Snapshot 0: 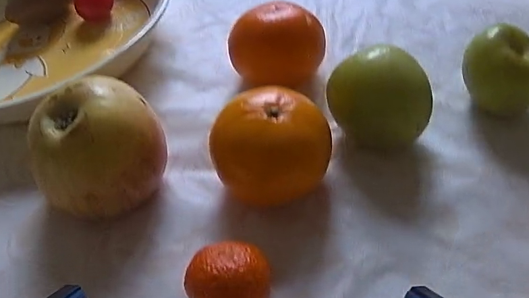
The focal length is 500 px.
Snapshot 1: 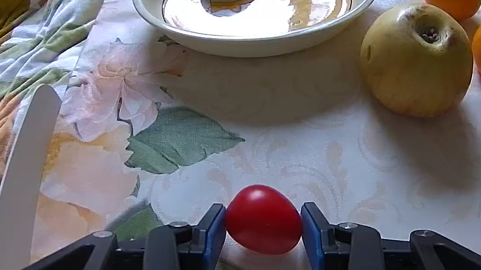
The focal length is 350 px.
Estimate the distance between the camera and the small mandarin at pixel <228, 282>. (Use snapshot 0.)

18.7 cm

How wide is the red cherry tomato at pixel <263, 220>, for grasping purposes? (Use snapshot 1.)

3.2 cm

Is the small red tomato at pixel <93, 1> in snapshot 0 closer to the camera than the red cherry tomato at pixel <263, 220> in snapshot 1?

nope

